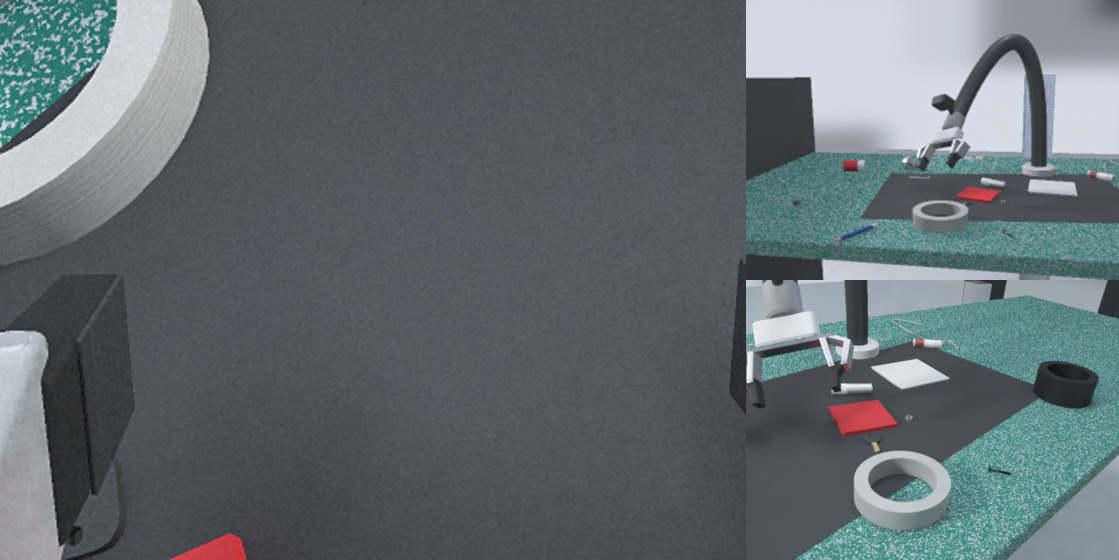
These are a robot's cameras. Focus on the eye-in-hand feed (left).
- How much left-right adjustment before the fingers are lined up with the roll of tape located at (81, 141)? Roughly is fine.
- 3 inches left
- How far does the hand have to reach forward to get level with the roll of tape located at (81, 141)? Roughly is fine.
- roughly 4 inches
